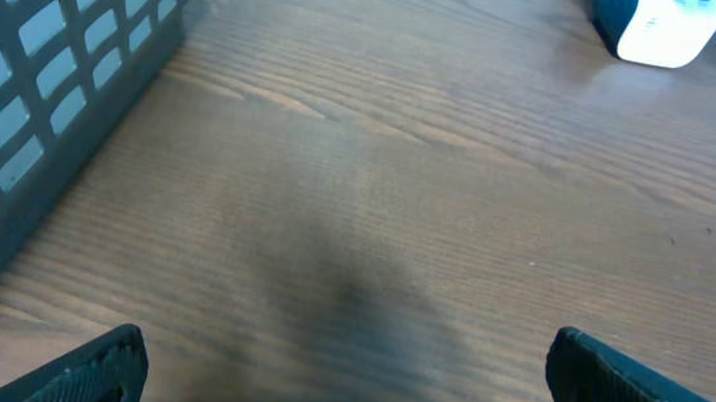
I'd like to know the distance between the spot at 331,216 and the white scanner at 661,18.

37.9 cm

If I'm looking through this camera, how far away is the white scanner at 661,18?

40.1 cm

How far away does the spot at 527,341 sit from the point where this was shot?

22.7 cm

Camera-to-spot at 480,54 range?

39.1 cm

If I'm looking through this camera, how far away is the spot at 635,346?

23.8 cm

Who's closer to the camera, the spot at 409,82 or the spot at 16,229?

The spot at 16,229

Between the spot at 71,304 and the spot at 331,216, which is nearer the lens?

The spot at 71,304

